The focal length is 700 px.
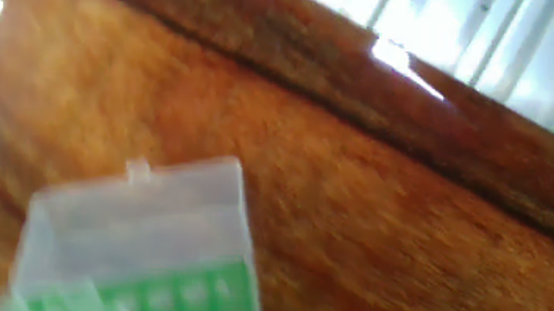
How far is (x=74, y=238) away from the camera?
1.500 feet

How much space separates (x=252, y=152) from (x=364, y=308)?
0.126 meters

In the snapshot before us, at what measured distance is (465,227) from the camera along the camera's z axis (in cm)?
45.9

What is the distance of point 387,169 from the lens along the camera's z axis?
0.463m

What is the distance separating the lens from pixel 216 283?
1.149ft

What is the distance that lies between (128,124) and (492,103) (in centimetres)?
24.1

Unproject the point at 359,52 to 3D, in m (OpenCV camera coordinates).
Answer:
(0.055, -0.069, 0.471)

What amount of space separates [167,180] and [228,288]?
13.2 centimetres

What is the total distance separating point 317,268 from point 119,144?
153 mm

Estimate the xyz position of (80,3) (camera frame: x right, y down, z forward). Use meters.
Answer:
(-0.130, -0.100, 0.474)

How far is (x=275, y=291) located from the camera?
1.494 feet

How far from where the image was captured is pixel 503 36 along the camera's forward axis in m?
0.473

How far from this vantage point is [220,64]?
0.470 m

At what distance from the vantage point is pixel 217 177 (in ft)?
1.517

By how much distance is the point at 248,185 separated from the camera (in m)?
0.462

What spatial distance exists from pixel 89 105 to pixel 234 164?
4.04 inches

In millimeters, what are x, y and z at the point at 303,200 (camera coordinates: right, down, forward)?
(17, 30, 461)

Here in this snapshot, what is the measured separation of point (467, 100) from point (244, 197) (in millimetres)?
162
